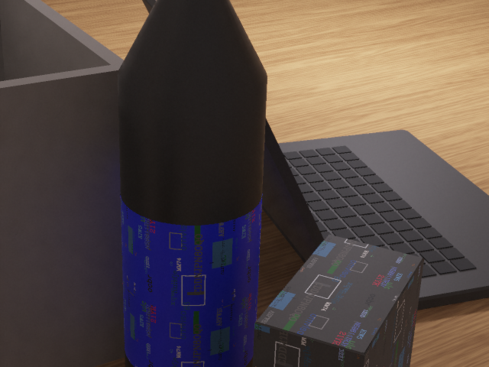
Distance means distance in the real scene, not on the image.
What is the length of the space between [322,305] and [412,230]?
37.5 cm

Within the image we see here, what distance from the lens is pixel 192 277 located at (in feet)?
1.88

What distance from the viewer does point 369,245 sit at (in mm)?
560

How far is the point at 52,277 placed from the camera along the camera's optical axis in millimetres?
637

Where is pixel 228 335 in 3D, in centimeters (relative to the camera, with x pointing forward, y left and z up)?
(60.1, 1.0, -9.5)

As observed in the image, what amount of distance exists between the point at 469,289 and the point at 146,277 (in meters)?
0.31

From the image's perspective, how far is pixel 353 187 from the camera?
0.94m

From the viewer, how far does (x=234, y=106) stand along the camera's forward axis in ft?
1.75

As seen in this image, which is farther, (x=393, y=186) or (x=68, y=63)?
(x=393, y=186)

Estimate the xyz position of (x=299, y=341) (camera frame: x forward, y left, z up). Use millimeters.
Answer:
(478, -27, -79)

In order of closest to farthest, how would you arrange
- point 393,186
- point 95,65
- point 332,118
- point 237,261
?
point 237,261
point 95,65
point 393,186
point 332,118

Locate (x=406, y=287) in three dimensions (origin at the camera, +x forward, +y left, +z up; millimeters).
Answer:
(521, -88, -57)

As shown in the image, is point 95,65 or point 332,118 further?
point 332,118

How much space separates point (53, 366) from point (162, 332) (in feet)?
0.38

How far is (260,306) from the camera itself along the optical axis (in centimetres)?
76.3

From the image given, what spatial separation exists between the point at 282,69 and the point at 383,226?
467mm

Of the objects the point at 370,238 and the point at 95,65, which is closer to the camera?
the point at 95,65

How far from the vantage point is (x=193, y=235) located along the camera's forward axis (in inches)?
22.05

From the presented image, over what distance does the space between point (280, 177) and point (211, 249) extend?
12.6 centimetres

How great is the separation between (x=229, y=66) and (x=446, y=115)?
26.40 inches

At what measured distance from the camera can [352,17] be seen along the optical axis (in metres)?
1.52

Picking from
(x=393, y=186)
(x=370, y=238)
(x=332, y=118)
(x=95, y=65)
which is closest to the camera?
(x=95, y=65)

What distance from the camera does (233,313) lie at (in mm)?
596
